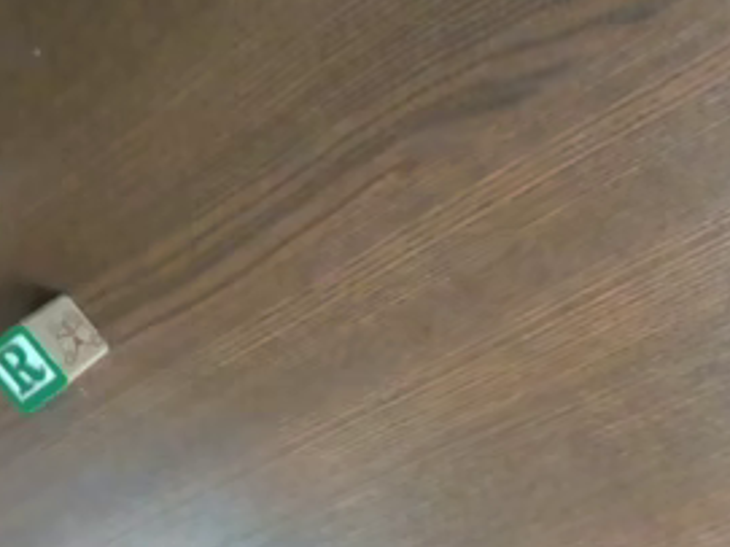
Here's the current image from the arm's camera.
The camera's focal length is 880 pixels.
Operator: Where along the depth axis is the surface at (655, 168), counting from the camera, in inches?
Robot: 11.3 inches
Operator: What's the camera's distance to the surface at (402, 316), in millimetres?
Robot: 330 millimetres
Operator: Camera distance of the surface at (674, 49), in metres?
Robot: 0.273 metres
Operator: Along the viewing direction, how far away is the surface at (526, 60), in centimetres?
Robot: 28.7 centimetres
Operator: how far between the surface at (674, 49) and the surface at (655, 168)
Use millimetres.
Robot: 39 millimetres
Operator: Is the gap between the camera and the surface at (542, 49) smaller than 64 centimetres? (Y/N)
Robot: Y
